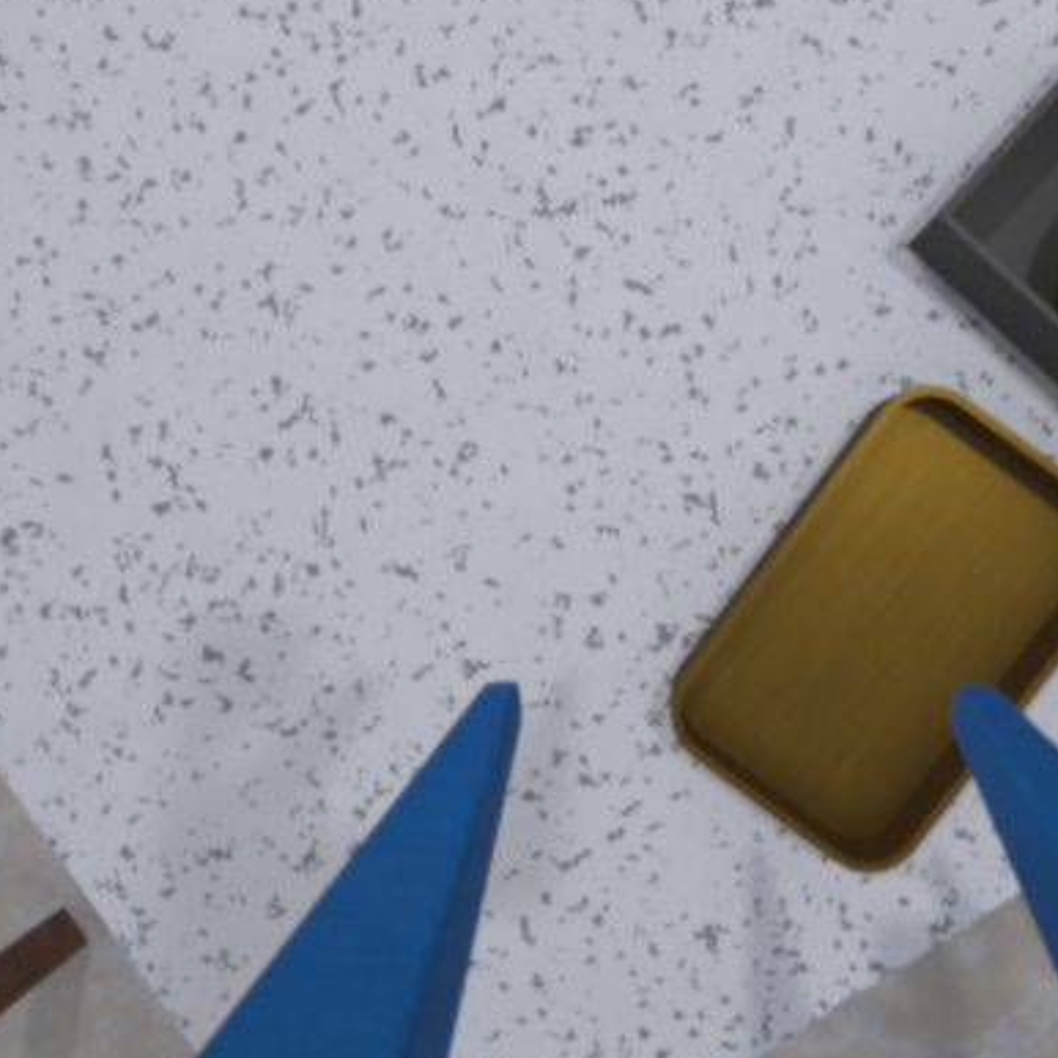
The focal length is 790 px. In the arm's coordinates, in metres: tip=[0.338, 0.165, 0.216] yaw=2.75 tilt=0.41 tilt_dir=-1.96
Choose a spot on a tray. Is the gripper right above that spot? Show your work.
Tray: pixel (894, 623)
Spot straight below the gripper: (691, 549)
Gap right in the picture ~ 0.083 m
Gap up in the picture ~ -0.030 m
Picture right, in the arm's axes = (cos(yaw), sin(yaw)) = (cos(2.75), sin(2.75)) = (-0.924, 0.382)
Picture up, in the arm's axes = (-sin(yaw), cos(yaw)) = (-0.382, -0.924)
Move = gap right * picture right + gap up * picture up = 0.083 * (-0.924, 0.382) + (-0.030) * (-0.382, -0.924) = (-0.065, 0.059) m
Target = tip + move = (0.338, 0.165) + (-0.065, 0.059) = (0.273, 0.224) m
Distance to move = sqrt((-0.065)**2 + 0.059**2) = 0.088 m
Lined up (within 0.02 m)? 0.088 >= 0.02, so no
